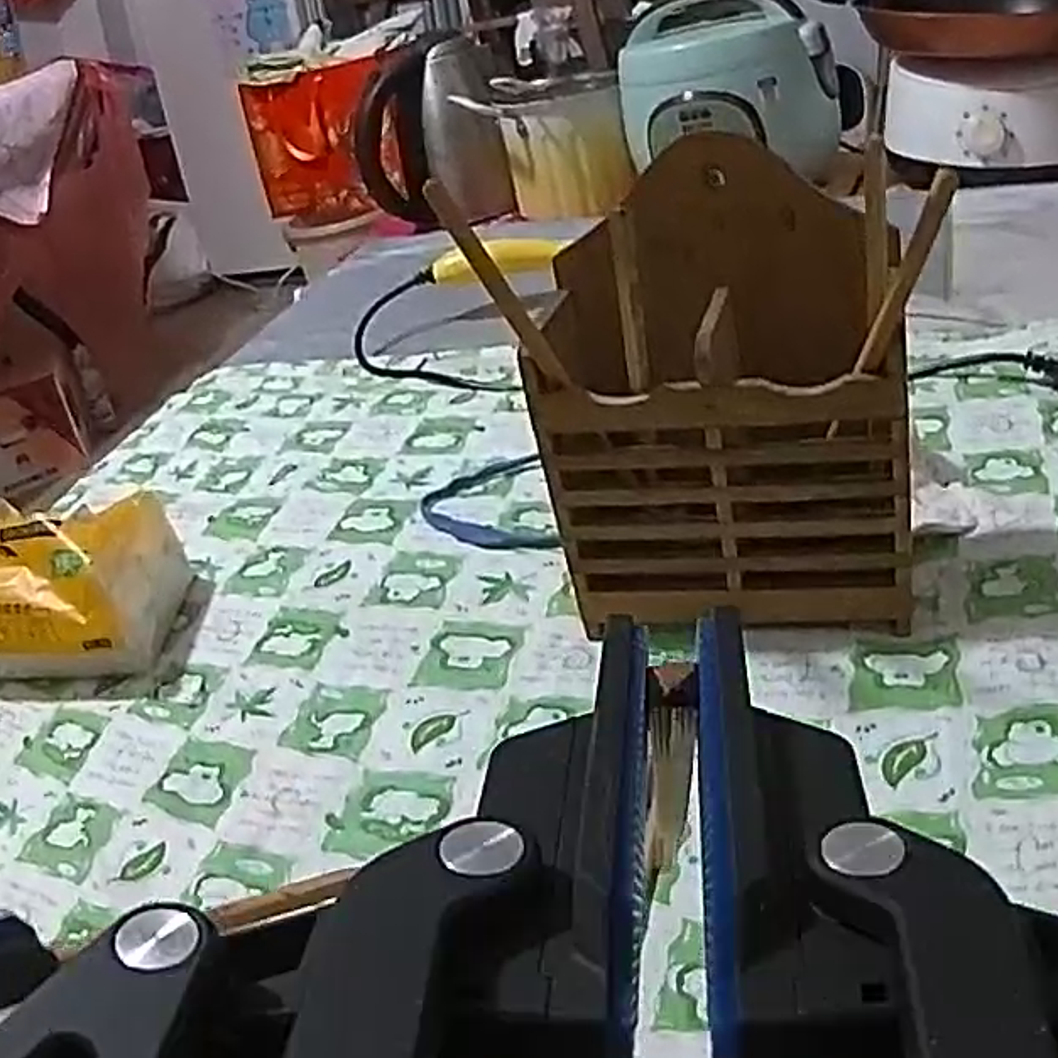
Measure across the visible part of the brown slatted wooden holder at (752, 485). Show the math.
Physical size ≈ 14.4 cm
Edges: (523, 374), (906, 402)
Size in the image = sqrt((906 - 523)^2 + (402 - 374)^2) = 384 px
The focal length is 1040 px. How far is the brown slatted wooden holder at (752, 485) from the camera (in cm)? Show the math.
Depth = focal length * physical size / size in the image = 1040 * 14.4 / 384 = 39.0 cm
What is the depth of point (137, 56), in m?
2.72
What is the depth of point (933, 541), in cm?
46.3
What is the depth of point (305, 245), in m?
2.08
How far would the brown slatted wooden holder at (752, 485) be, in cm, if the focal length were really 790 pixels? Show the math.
Depth = focal length * physical size / size in the image = 790 * 14.4 / 384 = 29.6 cm
